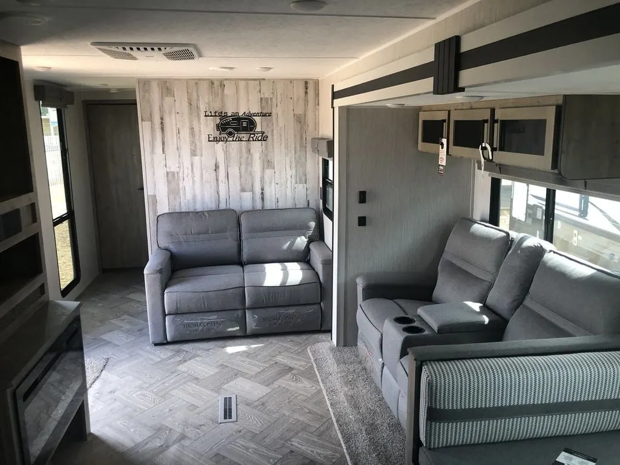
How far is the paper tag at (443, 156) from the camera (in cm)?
320.3
